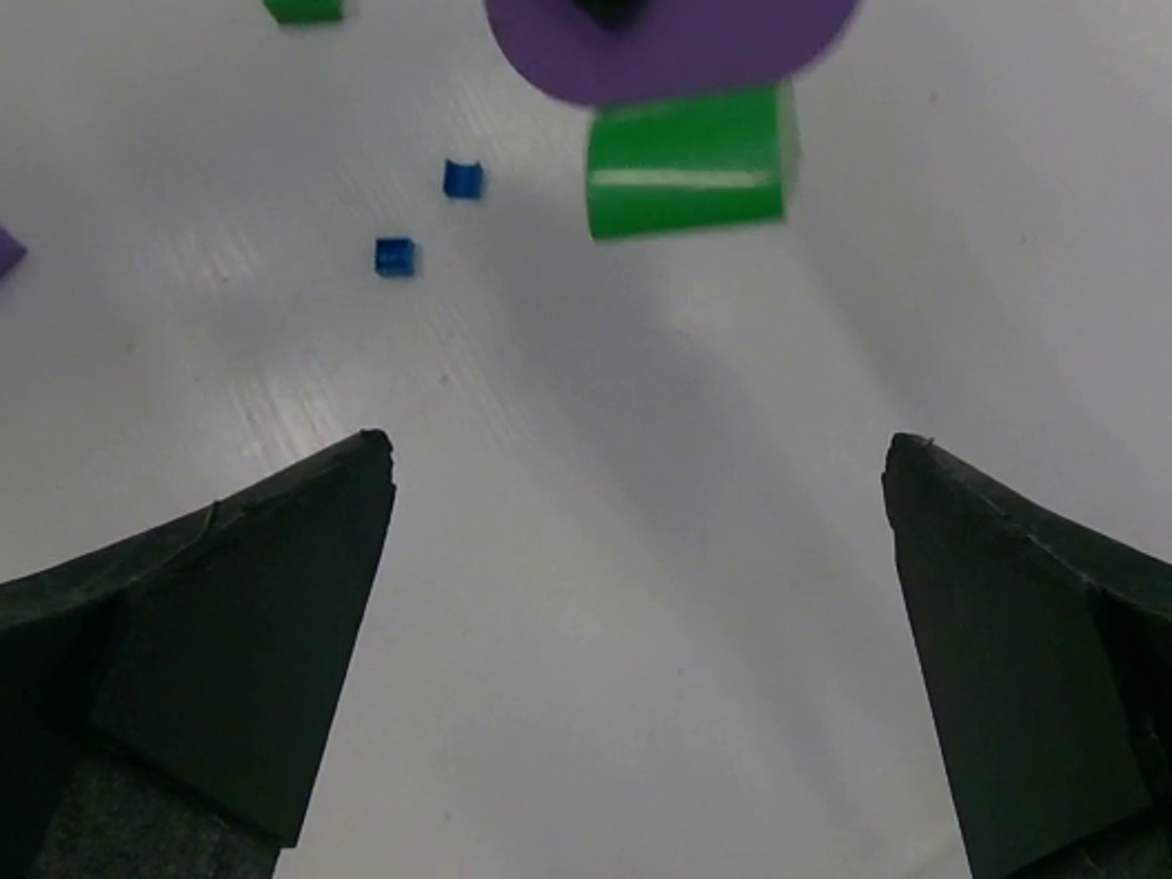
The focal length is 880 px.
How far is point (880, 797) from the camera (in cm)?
36.9
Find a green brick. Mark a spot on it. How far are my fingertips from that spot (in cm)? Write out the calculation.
Where the fingertips would meet: pixel (634, 452), depth: about 14.9 cm
Green brick: pixel (686, 160), depth: about 13.8 cm
Forward = object depth - fingertip depth = 13.8 - 14.9 = -1.1 cm
Right of the fingertips: about 0.9 cm
Down from the fingertips: about -4.7 cm
Distance = sqrt(forward^2 + right^2 + down^2) = sqrt((-1.1)^2 + 0.9^2 + (-4.7)^2) = 4.9 cm
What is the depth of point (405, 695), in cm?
36.9
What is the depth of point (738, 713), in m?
0.373
